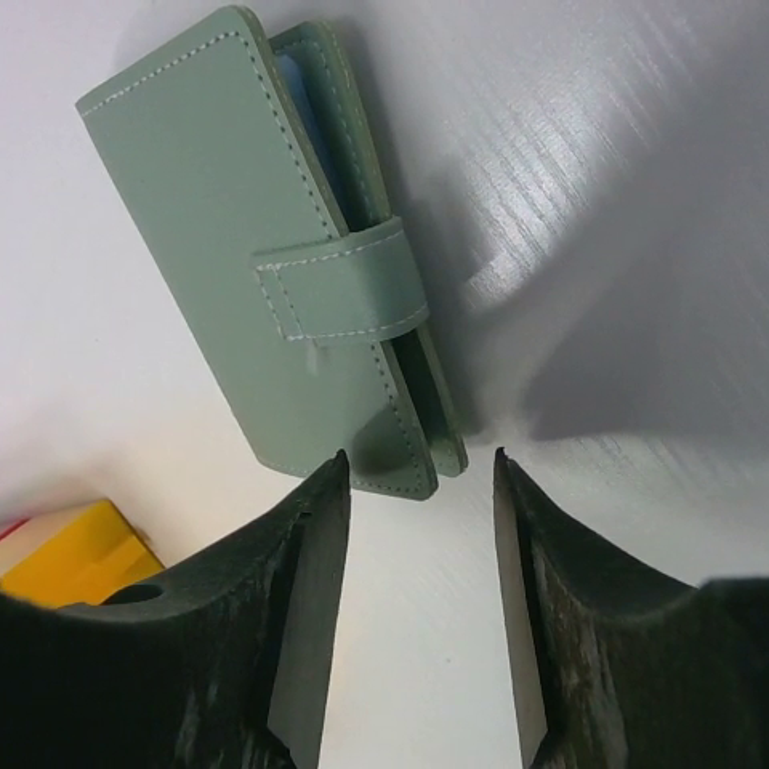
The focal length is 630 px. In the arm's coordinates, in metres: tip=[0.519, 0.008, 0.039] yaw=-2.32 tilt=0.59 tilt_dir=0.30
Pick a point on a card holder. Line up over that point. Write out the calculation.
Card holder: at (234, 143)
Spot straight below the gripper: (420, 471)
Offset right in the image ≈ -0.040 m
Offset up in the image ≈ 0.071 m
Image right, in the arm's axes = (cos(yaw), sin(yaw)) = (cos(-2.32), sin(-2.32)) = (-0.681, -0.732)
Image up, in the arm's axes = (-sin(yaw), cos(yaw)) = (0.732, -0.681)
Move = offset right × image right + offset up × image up = -0.040 × (-0.681, -0.732) + 0.071 × (0.732, -0.681) = (0.079, -0.019) m
Goal = tip + move = (0.519, 0.008) + (0.079, -0.019) = (0.598, -0.011) m
Distance to move = √(0.079² + (-0.019)²) = 0.081 m
Lined up before the move (within 0.02 m)? 0.081 ≥ 0.02, so no
